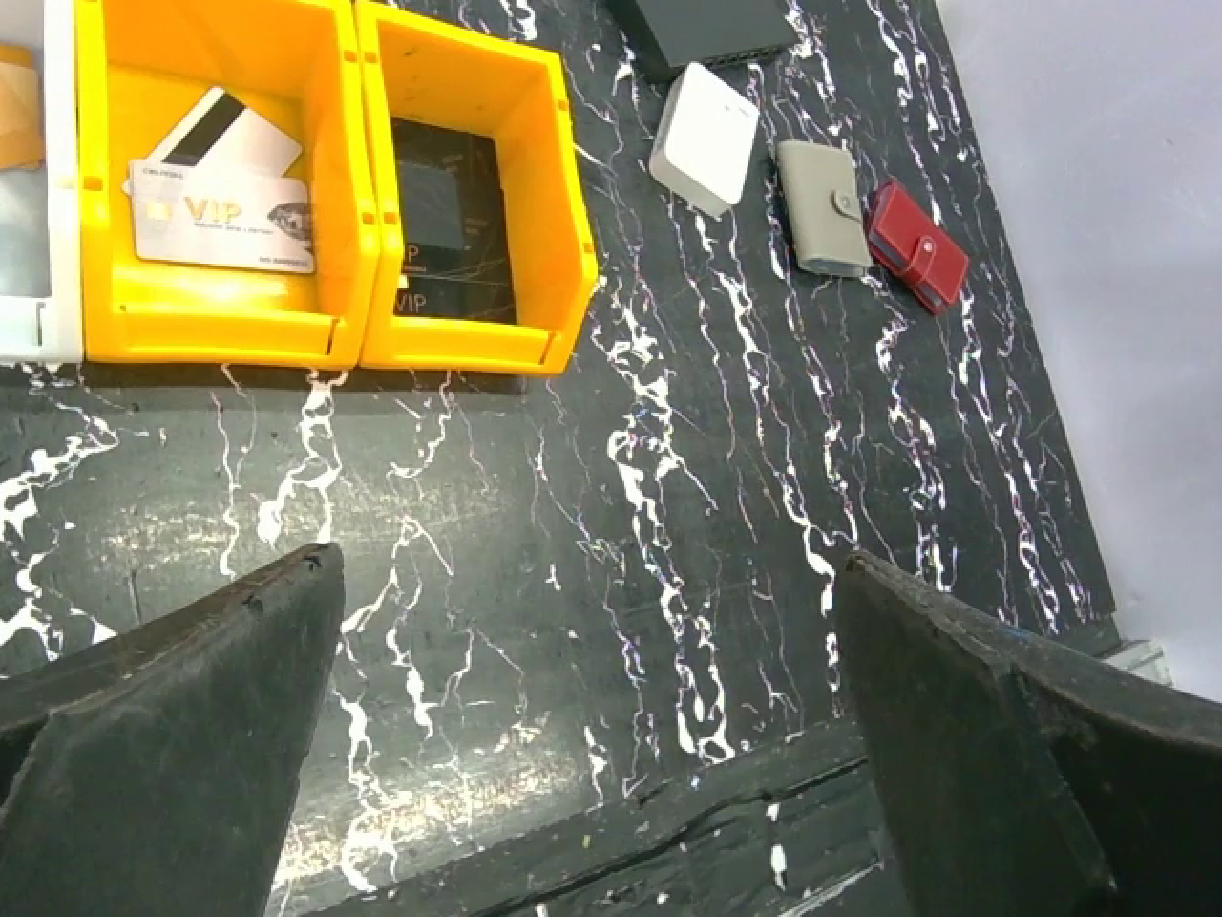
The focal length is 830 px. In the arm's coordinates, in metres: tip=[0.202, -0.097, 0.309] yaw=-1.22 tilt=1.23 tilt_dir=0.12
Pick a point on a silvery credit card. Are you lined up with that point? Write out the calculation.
Silvery credit card: at (222, 218)
Where the gripper would land if lowered vertically: (260, 652)
Gap right in the picture ≈ -0.044 m
Gap up in the picture ≈ 0.217 m
Picture right, in the arm's axes = (cos(yaw), sin(yaw)) = (cos(-1.22), sin(-1.22)) = (0.344, -0.939)
Picture up, in the arm's axes = (-sin(yaw), cos(yaw)) = (0.939, 0.344)
Move = gap right × picture right + gap up × picture up = -0.044 × (0.344, -0.939) + 0.217 × (0.939, 0.344) = (0.189, 0.116) m
Target = tip + move = (0.202, -0.097) + (0.189, 0.116) = (0.391, 0.019) m
Distance to move = √(0.189² + 0.116²) = 0.222 m
Lined up (within 0.02 m)? 0.222 ≥ 0.02, so no
